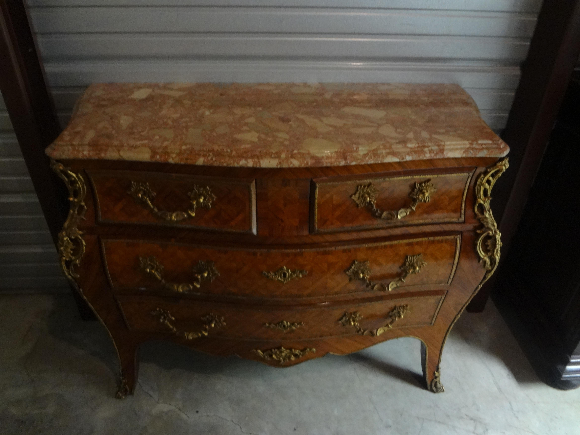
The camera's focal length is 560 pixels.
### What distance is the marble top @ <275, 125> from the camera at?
Around 1.45 m.

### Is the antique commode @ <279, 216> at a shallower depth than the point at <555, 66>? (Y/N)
Y.

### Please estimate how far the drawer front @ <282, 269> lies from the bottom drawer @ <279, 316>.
Around 0.17 m.

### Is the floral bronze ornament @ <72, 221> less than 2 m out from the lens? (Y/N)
Y.

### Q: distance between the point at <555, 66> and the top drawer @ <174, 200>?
Around 1.16 m.

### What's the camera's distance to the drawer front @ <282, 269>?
Around 1.49 m.

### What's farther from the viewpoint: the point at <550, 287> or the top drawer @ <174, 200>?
The point at <550, 287>.

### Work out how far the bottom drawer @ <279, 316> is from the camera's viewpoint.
Around 1.59 m.

